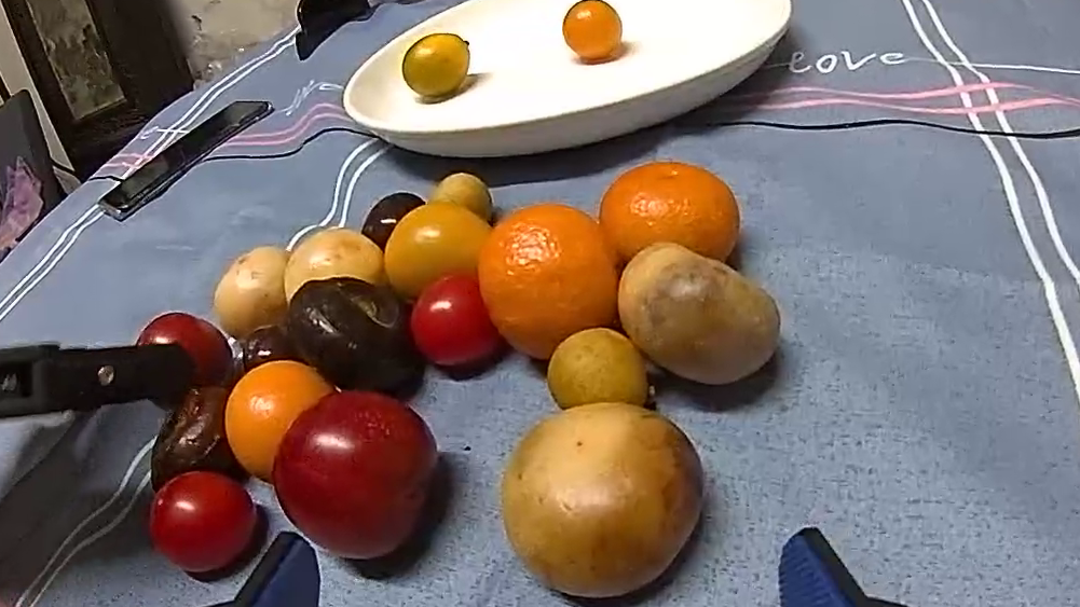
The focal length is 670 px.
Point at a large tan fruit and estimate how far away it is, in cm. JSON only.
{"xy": [599, 500], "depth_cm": 13.1}
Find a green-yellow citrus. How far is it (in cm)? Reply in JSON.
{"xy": [434, 65], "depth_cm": 35.2}
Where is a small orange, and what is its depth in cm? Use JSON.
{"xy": [593, 28], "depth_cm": 34.2}
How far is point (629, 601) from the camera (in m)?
0.142
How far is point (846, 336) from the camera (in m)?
0.179
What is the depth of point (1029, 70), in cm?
24.7
